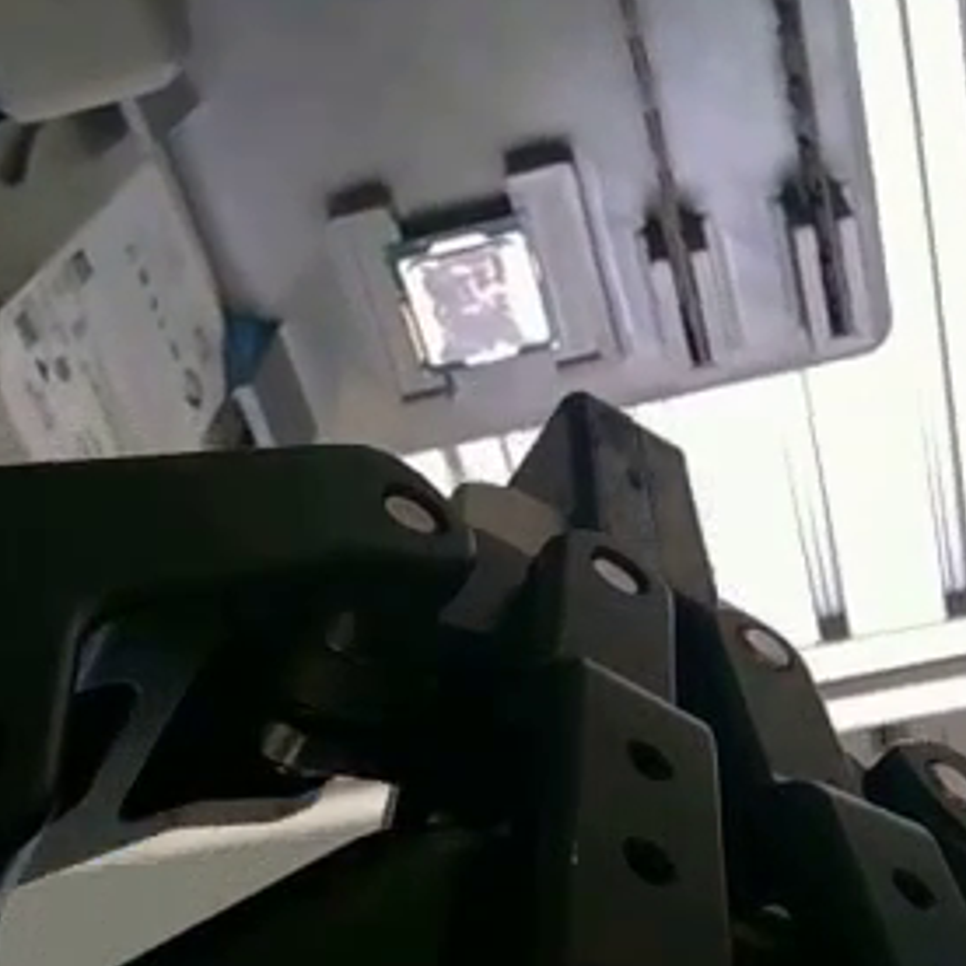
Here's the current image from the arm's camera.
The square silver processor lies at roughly 35.2 cm from the camera.
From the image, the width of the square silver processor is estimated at 3.5 cm.
